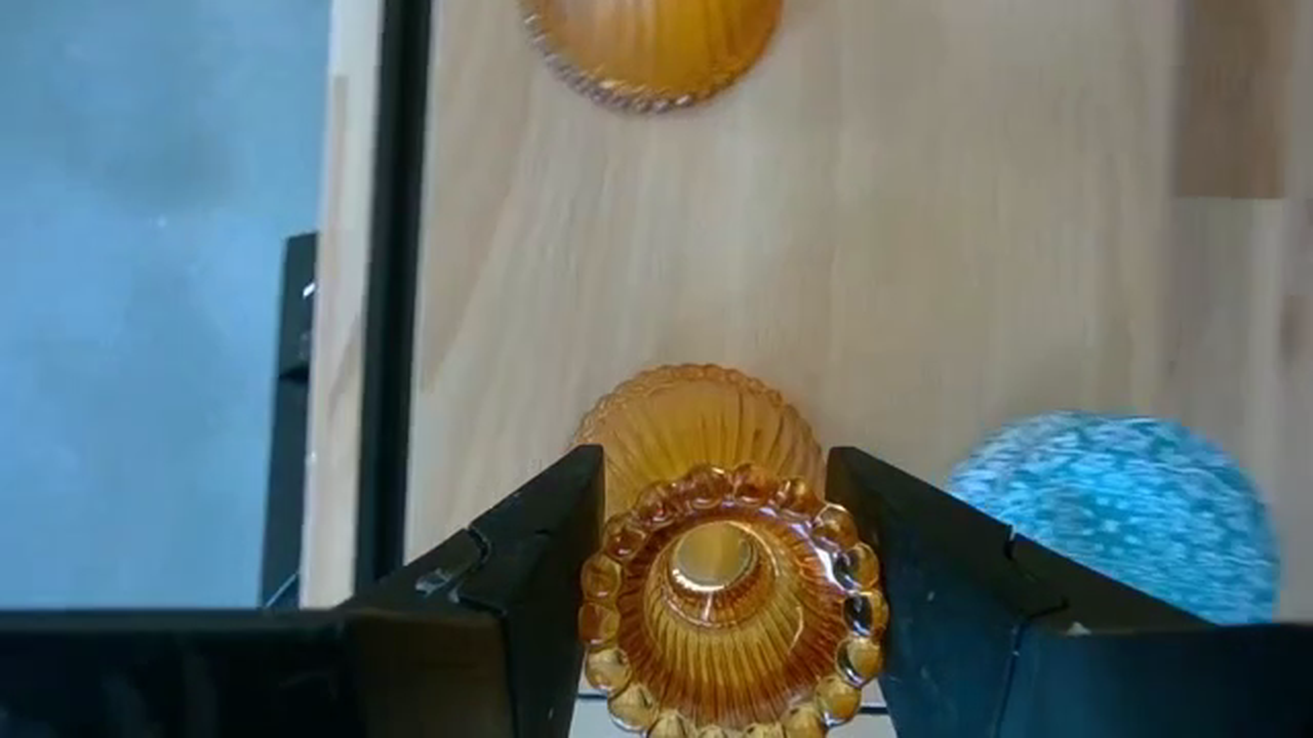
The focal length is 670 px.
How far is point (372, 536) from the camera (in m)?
0.163
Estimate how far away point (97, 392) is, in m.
1.038
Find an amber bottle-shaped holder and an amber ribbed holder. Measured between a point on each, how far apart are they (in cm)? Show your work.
Amber bottle-shaped holder: pixel (731, 613), depth ≈ 8.4 cm
Amber ribbed holder: pixel (649, 54), depth ≈ 15.8 cm
Offset across the image ≈ 10.7 cm
Depth offset = 15.8 − 8.4 = 7.4 cm
Straight-line distance = √(offset across the image² + depth offset²) = √(10.7² + 7.4²) = 13.0 cm
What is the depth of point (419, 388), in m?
0.160
